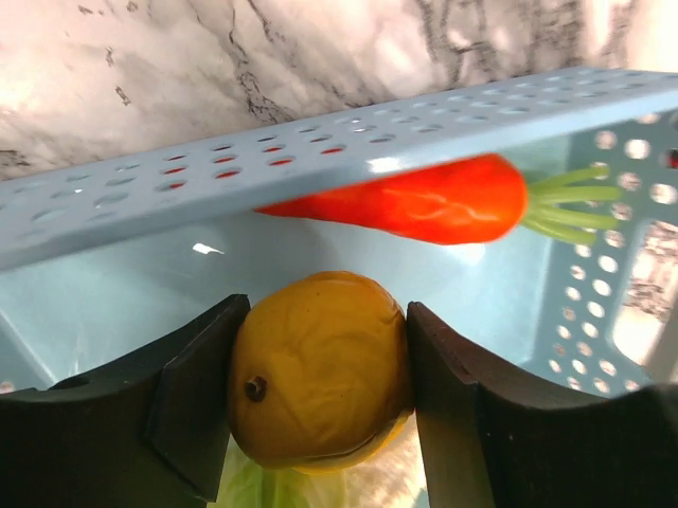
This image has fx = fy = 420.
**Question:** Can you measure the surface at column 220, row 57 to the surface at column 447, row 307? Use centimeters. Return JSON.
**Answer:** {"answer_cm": 17}

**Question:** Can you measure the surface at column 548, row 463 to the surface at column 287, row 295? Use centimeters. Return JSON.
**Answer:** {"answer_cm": 8}

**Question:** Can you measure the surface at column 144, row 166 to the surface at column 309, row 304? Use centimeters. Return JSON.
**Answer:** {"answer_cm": 7}

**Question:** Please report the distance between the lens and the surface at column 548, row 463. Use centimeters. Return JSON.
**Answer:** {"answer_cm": 5}

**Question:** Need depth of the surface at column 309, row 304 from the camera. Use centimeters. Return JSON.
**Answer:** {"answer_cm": 12}

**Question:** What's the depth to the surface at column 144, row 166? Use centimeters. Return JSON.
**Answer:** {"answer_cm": 13}

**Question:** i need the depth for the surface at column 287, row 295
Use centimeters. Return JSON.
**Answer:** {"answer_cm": 12}

